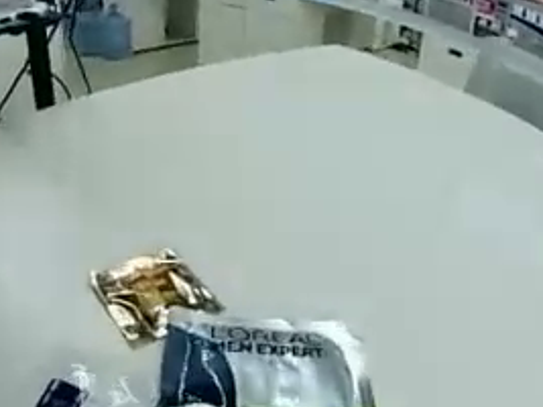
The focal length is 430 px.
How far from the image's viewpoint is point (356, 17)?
301.8 cm

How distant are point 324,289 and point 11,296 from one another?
206 mm

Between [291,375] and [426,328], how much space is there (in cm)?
10.8

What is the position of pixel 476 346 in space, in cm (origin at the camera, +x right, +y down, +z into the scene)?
(15.0, 8.9, 26.3)

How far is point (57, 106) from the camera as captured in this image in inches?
19.50

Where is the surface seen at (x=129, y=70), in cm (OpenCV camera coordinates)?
(-100.4, -102.4, 298.1)

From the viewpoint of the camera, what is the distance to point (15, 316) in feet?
0.702

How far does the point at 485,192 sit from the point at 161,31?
140.72 inches

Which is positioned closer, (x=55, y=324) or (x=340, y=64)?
(x=55, y=324)

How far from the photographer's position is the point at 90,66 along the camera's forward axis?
3.020m

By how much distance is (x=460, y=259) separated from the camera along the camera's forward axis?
34.5cm

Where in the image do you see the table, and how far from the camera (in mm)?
(348, 214), 369 mm

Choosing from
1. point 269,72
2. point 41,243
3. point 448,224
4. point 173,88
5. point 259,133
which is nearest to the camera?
point 41,243

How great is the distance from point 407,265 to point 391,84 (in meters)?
0.564

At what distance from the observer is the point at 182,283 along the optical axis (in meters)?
0.264

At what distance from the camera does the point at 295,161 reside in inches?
17.15

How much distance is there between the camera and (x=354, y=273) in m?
0.303

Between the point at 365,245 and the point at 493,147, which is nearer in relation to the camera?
the point at 365,245
